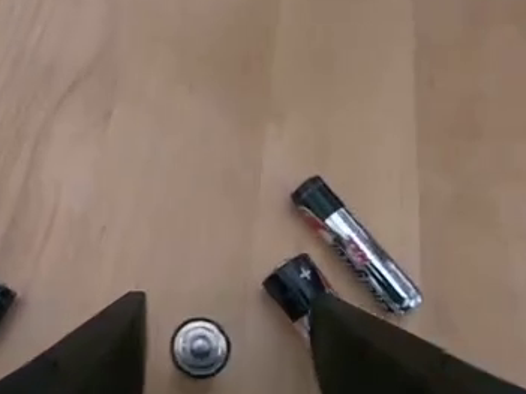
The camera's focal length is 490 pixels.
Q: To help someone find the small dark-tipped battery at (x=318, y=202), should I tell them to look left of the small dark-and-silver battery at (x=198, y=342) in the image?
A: No.
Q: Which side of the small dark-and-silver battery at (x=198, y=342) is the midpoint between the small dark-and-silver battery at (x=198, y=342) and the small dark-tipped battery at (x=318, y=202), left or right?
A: Right.
